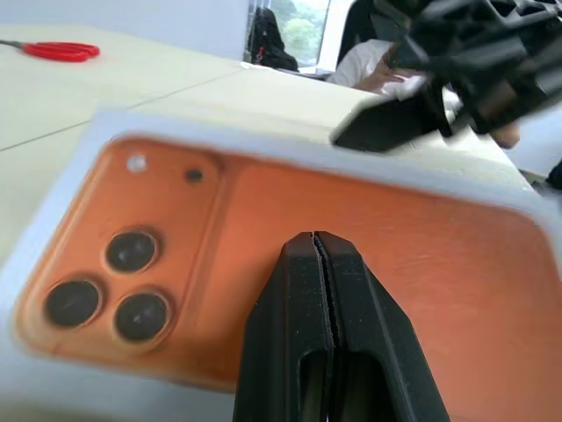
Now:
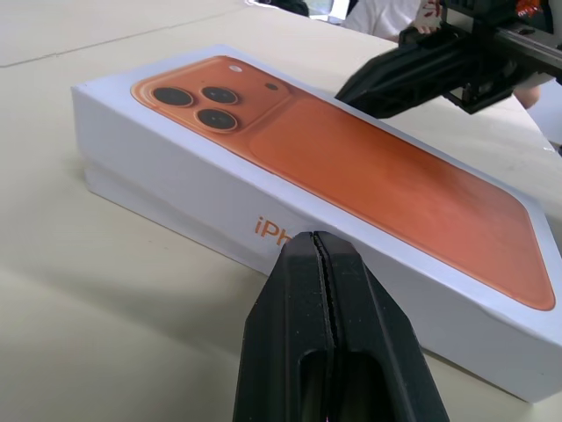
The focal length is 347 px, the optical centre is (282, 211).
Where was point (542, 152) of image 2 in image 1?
[522, 188]
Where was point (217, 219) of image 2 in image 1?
hidden
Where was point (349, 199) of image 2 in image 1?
hidden
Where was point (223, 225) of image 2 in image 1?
hidden
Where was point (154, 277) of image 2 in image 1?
hidden
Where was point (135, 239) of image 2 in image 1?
hidden
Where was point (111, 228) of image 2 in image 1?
hidden
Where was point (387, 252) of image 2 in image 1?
hidden
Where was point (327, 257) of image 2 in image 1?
on the gripper
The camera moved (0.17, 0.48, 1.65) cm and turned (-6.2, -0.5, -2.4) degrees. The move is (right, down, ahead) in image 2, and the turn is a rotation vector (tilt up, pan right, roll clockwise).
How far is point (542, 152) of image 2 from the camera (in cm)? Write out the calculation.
Same point in image 1: (522, 188)
Lens distortion: small
With the camera's turn undone = (522, 188) rotated by (6.2, 0.5, 2.4) degrees = (531, 160)
Disparity in x = 531 − 542 = -11 px
Pixels from centre = 531 − 282 = 249 px
Depth = (focal length × move right − pixels from centre × move ahead) ÷ disparity = (347 × 0.17 − 249 × 1.65) ÷ (-11) = (58.99 − 410.85) ÷ (-11) = -351.86 ÷ (-11) = 32.0 cm
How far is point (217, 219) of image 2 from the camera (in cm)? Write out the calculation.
Same point in image 1: hidden, so can't triangulate
Depth ≈ 11.3 cm
